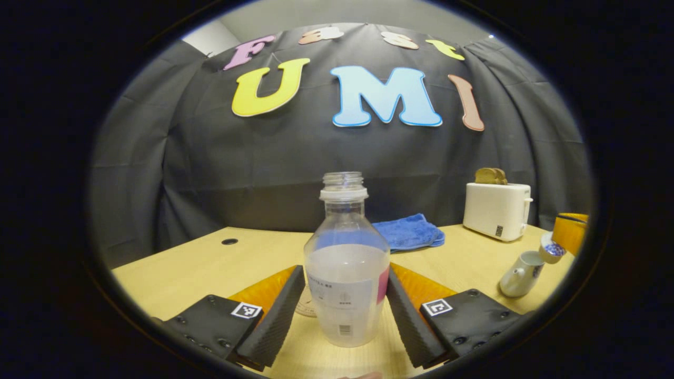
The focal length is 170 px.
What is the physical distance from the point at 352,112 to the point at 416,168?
0.925ft

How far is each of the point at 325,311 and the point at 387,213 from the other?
43.2 cm

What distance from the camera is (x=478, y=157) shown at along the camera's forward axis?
45.8 centimetres

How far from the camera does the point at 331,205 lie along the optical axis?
0.120 m

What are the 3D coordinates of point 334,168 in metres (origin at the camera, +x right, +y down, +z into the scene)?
(-0.009, -0.083, 0.499)

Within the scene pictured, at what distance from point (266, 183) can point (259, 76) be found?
0.530 m

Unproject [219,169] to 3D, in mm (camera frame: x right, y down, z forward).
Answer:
(-441, -102, 517)

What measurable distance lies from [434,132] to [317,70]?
1.626 ft

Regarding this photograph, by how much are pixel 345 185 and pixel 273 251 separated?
38.7cm

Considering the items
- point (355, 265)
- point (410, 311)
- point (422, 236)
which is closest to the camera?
point (410, 311)

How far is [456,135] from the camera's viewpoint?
1.500 ft

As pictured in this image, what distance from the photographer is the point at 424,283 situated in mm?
92

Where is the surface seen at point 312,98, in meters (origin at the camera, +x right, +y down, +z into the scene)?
(-0.083, -0.364, 0.485)

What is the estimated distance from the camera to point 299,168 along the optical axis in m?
0.505

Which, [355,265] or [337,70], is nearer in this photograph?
[355,265]

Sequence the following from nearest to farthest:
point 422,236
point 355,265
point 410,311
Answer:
point 410,311, point 355,265, point 422,236

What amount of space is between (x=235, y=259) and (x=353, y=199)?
398 mm

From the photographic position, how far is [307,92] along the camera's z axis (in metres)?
0.484

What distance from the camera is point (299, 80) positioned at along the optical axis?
1.572ft

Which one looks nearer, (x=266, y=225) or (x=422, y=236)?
(x=422, y=236)

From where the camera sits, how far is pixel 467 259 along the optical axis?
254 mm

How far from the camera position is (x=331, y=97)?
0.480 meters

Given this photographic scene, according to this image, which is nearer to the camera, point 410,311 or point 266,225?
point 410,311
